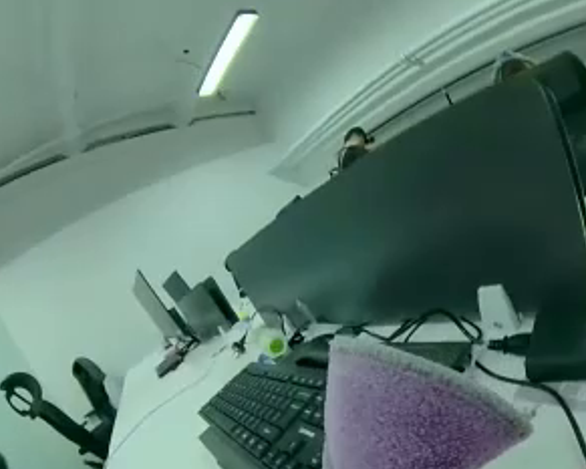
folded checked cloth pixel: No folded checked cloth visible.
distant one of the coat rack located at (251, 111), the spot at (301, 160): Not found.
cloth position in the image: (395, 453)
